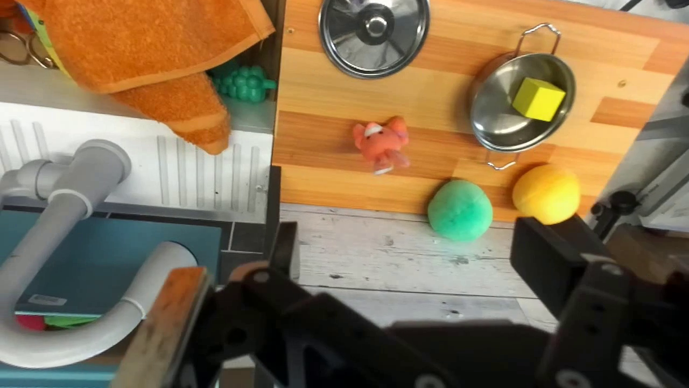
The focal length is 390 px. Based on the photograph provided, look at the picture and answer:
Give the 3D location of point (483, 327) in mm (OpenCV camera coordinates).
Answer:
(33, 32, 94)

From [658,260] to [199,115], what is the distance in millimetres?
1219

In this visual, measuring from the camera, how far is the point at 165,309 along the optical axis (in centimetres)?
9.7

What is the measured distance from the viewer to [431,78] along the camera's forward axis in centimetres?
38.8

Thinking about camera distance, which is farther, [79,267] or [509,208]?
[509,208]

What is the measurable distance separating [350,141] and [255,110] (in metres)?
0.11

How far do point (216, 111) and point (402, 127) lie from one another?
181 mm

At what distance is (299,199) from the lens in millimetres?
453

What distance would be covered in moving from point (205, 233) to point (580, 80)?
0.41 metres

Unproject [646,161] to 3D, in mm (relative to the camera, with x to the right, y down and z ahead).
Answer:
(823, -90, 1077)

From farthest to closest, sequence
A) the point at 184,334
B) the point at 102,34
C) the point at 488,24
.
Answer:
the point at 488,24 → the point at 102,34 → the point at 184,334

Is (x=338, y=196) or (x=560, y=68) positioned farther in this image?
(x=338, y=196)

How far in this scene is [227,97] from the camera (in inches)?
17.77

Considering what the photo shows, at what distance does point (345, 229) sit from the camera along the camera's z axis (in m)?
0.44

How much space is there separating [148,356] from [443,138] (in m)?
0.39

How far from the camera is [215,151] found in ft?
1.23

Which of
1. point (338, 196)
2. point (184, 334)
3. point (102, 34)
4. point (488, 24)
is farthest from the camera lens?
point (338, 196)

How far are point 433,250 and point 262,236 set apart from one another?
19.2 cm

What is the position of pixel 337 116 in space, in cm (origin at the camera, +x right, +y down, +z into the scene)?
(-0.7, -8.0, 40.2)

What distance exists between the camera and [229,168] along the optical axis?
0.42 m

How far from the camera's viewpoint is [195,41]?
32.5 cm

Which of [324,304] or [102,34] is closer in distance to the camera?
[324,304]

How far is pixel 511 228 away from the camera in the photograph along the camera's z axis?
0.49 m
